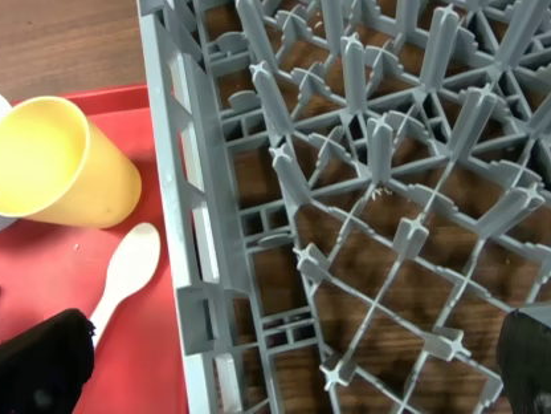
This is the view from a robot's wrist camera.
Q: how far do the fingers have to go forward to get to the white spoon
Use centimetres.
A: approx. 17.9 cm
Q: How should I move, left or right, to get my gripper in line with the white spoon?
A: left
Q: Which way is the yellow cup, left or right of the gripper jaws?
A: left
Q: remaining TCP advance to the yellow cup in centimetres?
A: approx. 20.1 cm
